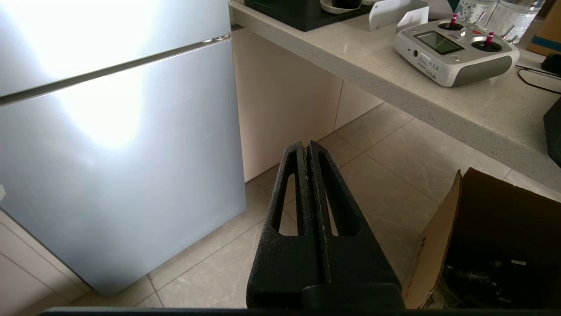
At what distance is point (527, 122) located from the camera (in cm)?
43.0

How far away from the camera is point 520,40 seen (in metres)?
0.62

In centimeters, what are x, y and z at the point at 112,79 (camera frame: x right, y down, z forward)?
(-36.8, -17.3, 61.6)

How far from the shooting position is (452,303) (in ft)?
3.32

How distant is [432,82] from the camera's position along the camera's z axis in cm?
49.9

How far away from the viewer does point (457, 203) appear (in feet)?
2.81

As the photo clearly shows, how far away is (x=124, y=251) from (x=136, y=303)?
224 millimetres

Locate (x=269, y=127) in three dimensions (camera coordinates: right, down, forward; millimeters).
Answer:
(-48, -128, 1180)

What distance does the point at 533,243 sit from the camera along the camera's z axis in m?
1.01

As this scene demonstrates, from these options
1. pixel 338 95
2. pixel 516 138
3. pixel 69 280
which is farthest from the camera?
pixel 338 95

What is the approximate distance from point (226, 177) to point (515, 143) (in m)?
0.85

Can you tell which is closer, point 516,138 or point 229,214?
point 516,138

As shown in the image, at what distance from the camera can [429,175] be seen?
4.753 feet

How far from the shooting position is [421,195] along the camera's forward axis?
136.3 centimetres

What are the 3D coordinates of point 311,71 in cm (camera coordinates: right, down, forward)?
(12.2, -35.3, 115.4)

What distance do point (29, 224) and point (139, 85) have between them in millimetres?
420

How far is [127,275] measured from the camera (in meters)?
1.00

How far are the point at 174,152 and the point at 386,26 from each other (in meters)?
0.66

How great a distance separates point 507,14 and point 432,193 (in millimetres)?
968

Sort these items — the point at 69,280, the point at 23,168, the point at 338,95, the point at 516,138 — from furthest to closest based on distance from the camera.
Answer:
the point at 338,95 > the point at 69,280 > the point at 23,168 > the point at 516,138

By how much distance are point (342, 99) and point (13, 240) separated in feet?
4.34

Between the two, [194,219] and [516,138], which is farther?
[194,219]

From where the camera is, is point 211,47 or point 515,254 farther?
point 515,254
